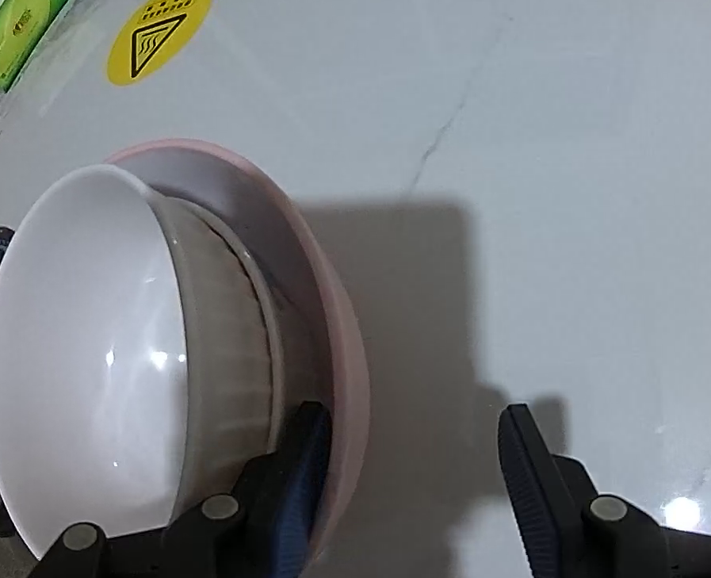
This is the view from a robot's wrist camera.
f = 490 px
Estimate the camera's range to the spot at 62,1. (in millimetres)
382 mm or so.
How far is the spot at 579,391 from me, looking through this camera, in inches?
Maybe 6.2 in.
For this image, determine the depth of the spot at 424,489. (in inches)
I'd estimate 6.6 in.
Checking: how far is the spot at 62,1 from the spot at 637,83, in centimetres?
The distance is about 53.4 cm.
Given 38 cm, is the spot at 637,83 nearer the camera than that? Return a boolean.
true
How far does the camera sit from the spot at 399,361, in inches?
Roughly 7.2 in.
